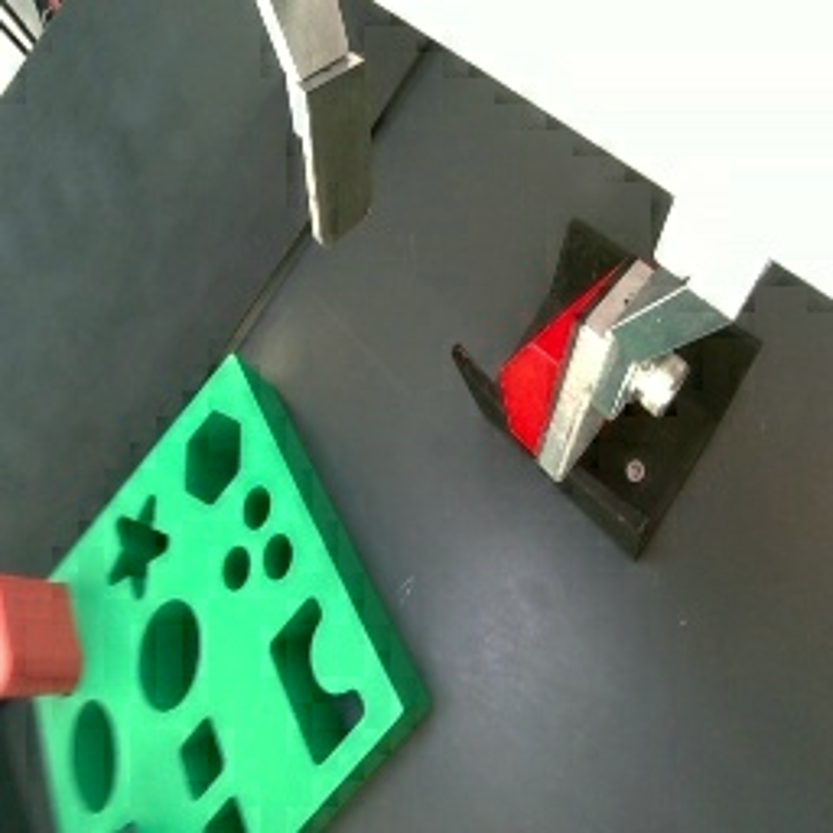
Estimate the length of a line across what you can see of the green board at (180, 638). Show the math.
Real size ~ 24.9 cm
Edge pixels: (37, 710), (352, 553)
Apparent size = sqrt((352 - 37)**2 + (710 - 553)**2) = 352 px
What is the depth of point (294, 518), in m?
0.325
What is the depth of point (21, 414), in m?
0.408
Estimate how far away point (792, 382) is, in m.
0.288
